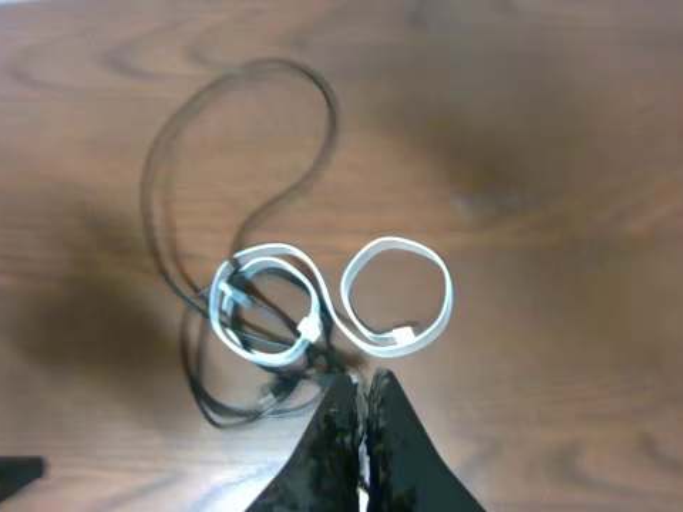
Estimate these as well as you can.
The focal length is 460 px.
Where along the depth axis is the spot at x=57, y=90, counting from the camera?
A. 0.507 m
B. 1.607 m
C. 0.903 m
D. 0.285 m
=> A. 0.507 m
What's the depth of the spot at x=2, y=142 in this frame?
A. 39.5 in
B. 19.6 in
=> B. 19.6 in
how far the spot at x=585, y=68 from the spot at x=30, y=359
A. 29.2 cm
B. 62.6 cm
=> B. 62.6 cm
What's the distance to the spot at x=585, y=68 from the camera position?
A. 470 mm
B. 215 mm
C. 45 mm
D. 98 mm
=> A. 470 mm
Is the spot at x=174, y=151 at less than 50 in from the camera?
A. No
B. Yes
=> B. Yes
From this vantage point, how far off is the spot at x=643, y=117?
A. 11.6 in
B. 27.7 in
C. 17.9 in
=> C. 17.9 in
